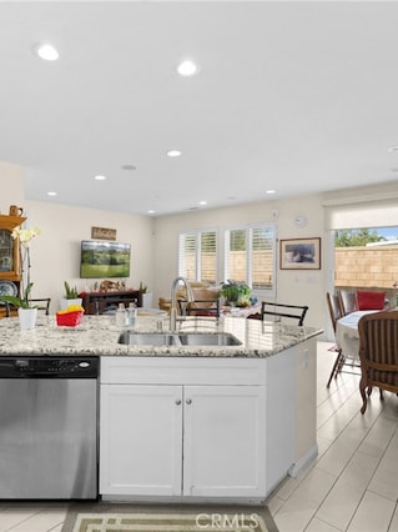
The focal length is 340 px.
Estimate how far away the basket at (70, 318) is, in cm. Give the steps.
Edges: (55, 319), (82, 318)
Physical span ≈ 19.3 cm
Span in the image = √((82 − 55)² + (319 − 318)²) = 27 px
Depth = focal length × physical span / span in the image = 340 × 19.3 / 27 = 243.0 cm
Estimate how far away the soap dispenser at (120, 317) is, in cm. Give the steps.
Edges: (121, 303), (121, 329)
Physical span ≈ 19.5 cm
Span in the image = 329 − 303 = 26 px
Depth = focal length × physical span / span in the image = 340 × 19.5 / 26 = 255.0 cm
